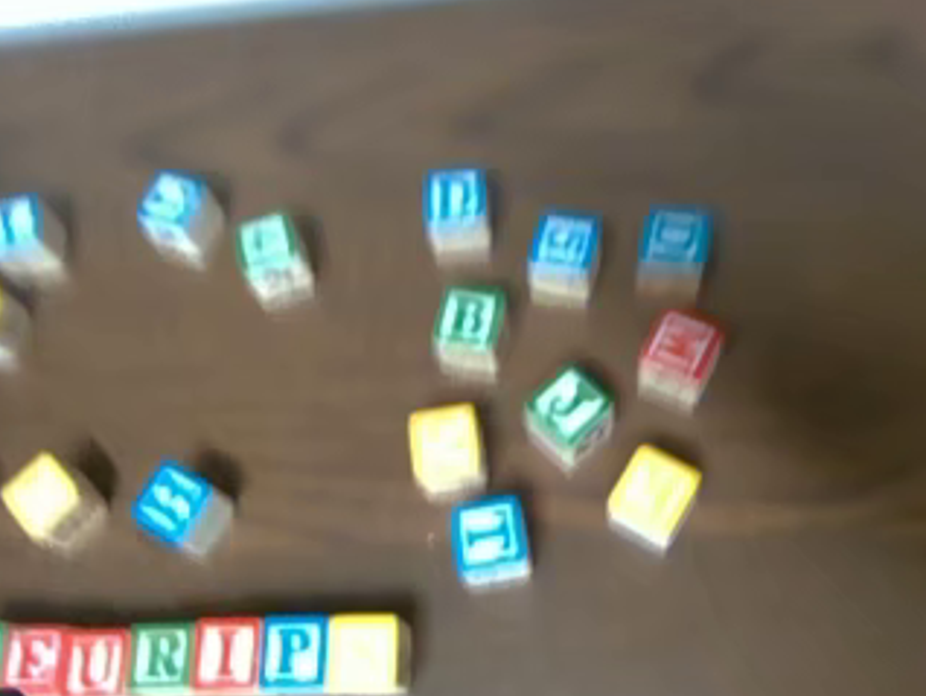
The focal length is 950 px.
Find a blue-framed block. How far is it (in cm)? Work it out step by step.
Pixel: (292, 659)
Edges: (294, 615), (294, 691)
Size in pixels = 691 - 615 = 76 px
Real size: about 3.2 cm
Depth = focal length * real size / size in pixels = 950 * 3.2 / 76 = 40.0 cm
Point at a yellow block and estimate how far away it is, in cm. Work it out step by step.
Pixel: (365, 633)
Edges: (327, 655), (406, 655)
Size in pixels = 406 - 327 = 79 px
Real size: about 3.4 cm
Depth = focal length * real size / size in pixels = 950 * 3.4 / 79 = 40.9 cm
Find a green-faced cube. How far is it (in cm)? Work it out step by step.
Pixel: (572, 403)
Edges: (540, 447), (601, 385)
Size in pixels = sqrt((601 - 540)^2 + (447 - 385)^2) = 87 px
Real size: about 4.0 cm
Depth = focal length * real size / size in pixels = 950 * 4.0 / 87 = 43.7 cm
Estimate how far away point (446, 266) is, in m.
0.501
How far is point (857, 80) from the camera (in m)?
0.511
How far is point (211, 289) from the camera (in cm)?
51.6
